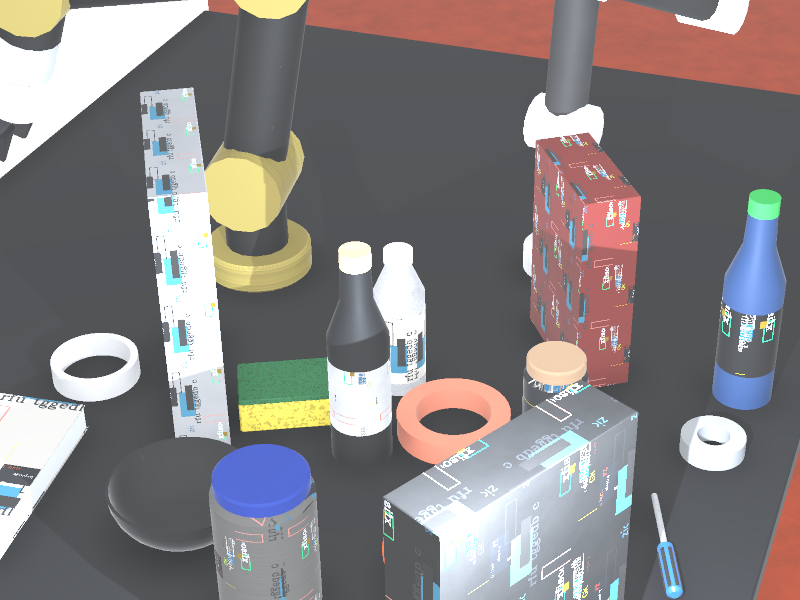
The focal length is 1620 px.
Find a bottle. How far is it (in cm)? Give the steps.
Pixel: (751, 310)
Opposite edges: (722, 295), (783, 302)
Apparent size = √((783 − 722)² + (302 − 295)²) = 61 px
True size ≈ 6.0 cm
Distance from the camera = focal length × true size ÷ apparent size = 1620 × 6.0 ÷ 61 = 159.3 cm
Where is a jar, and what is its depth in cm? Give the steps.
Pixel: (265, 525)
Opposite edges: (212, 526), (317, 520)
Apparent size = √((317 − 212)² + (526 − 520)²) = 105 px
True size ≈ 8.7 cm
Distance from the camera = focal length × true size ÷ apparent size = 1620 × 8.7 ÷ 105 = 134.2 cm
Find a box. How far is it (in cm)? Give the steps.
Pixel: (184, 263)
Opposite edges: (167, 90), (200, 436)
Apparent size = √((200 − 167)² + (436 − 90)²) = 348 px
True size ≈ 34.6 cm
Distance from the camera = focal length × true size ÷ apparent size = 1620 × 34.6 ÷ 348 = 161.1 cm
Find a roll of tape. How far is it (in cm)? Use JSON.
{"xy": [446, 398], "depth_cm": 164.8}
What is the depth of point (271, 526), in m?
1.315
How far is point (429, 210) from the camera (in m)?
1.996
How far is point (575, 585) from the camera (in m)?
1.237
